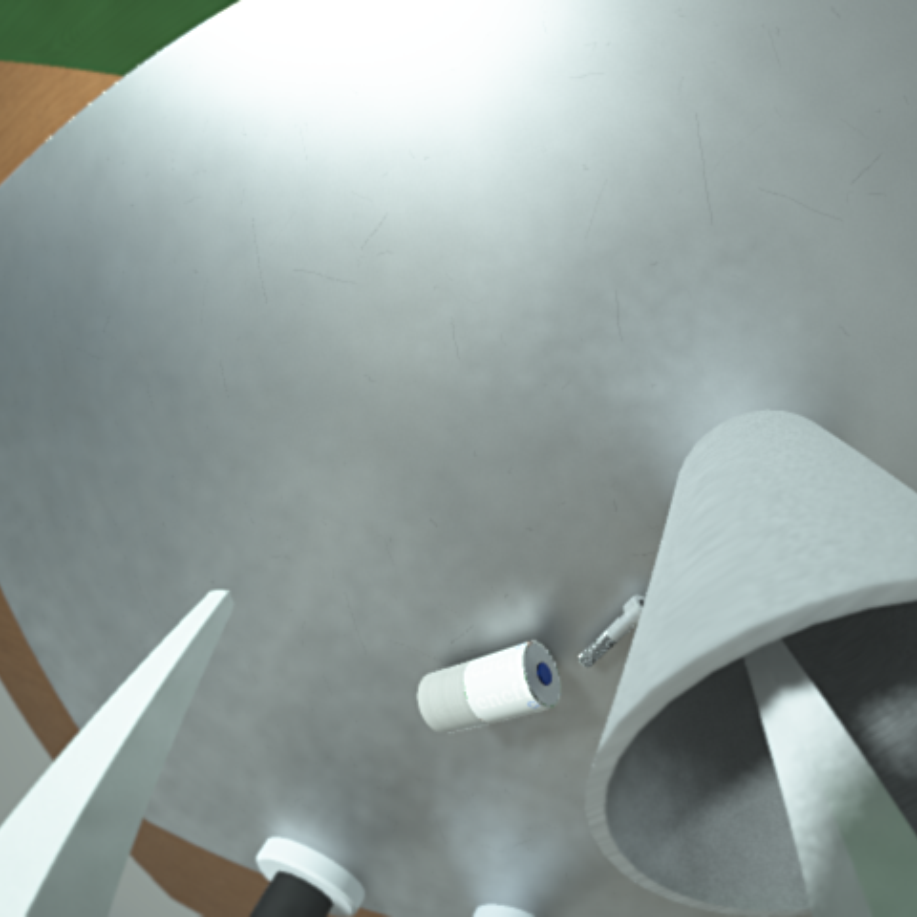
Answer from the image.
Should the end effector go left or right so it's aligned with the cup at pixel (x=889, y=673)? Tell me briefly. The cup at pixel (x=889, y=673) lies to the gripper's right.
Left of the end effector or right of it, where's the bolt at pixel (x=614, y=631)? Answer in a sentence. Aligning the TCP with the bolt at pixel (x=614, y=631) requires a shift to the right.
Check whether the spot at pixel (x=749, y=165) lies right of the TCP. Yes
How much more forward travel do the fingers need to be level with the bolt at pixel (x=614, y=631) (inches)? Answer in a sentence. The remaining forward travel before the fingers are even with the bolt at pixel (x=614, y=631) is 2.6 inches.
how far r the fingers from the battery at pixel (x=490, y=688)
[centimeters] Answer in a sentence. Measured from the fingertips, the battery at pixel (x=490, y=688) is 10.5 centimeters away.
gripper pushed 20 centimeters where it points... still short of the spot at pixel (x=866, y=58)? No
